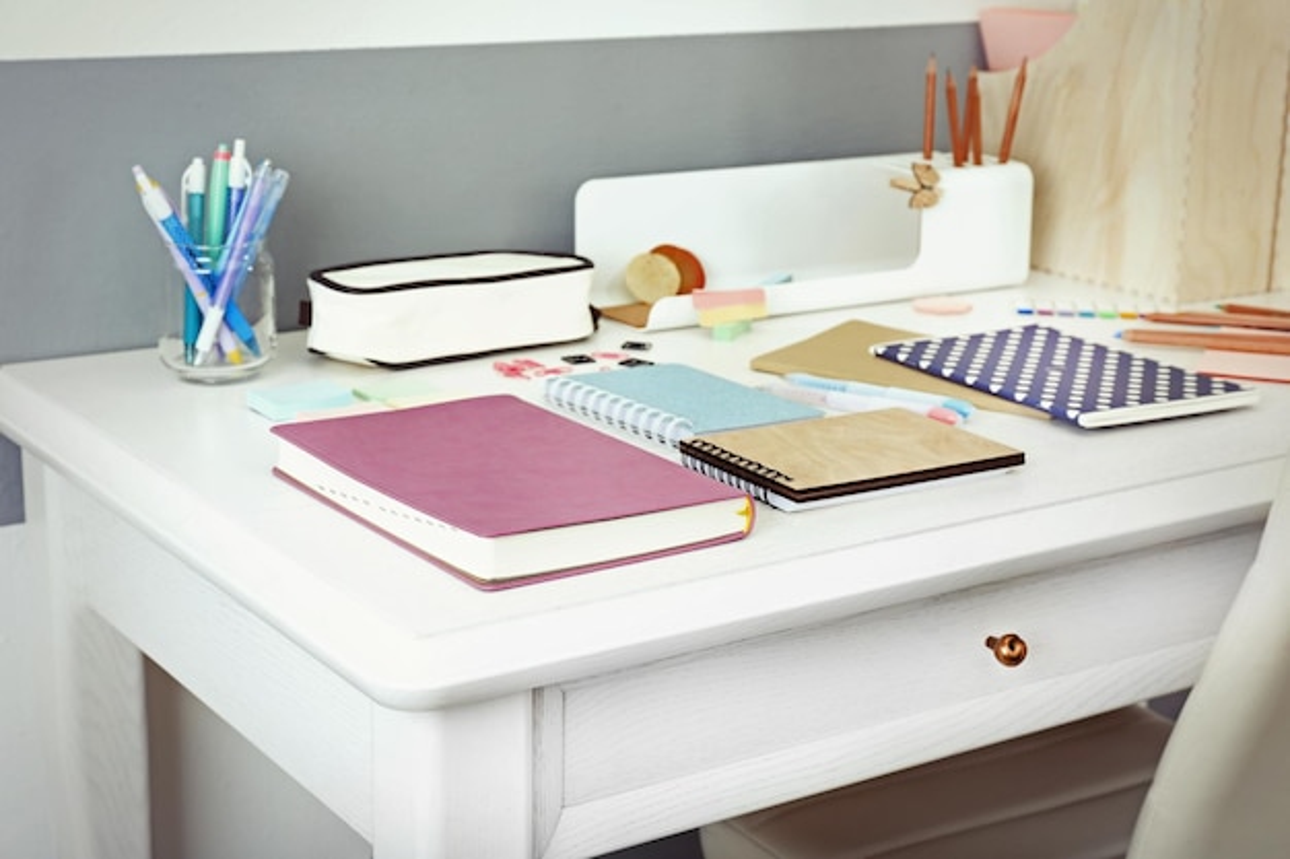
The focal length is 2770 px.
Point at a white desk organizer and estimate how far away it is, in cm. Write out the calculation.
Position in the image: (810, 231)
Edges: (575, 235), (1029, 227)
Span in pixels = sqrt((1029 - 575)^2 + (235 - 227)^2) = 454 px
Actual span: about 26.5 cm
Depth = focal length * actual span / span in pixels = 2770 * 26.5 / 454 = 161.7 cm
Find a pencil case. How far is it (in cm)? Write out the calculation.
Position in the image: (448, 305)
Edges: (310, 320), (590, 295)
Span in pixels = sqrt((590 - 310)^2 + (320 - 295)^2) = 281 px
Actual span: about 14.4 cm
Depth = focal length * actual span / span in pixels = 2770 * 14.4 / 281 = 142.0 cm
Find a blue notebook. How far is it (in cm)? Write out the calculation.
Position in the image: (1068, 375)
Edges: (874, 347), (1249, 404)
Span in pixels = sqrt((1249 - 874)^2 + (404 - 347)^2) = 379 px
Actual span: about 18.9 cm
Depth = focal length * actual span / span in pixels = 2770 * 18.9 / 379 = 138.1 cm
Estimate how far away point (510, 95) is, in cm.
154.4
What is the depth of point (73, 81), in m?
1.397
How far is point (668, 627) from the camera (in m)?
1.114
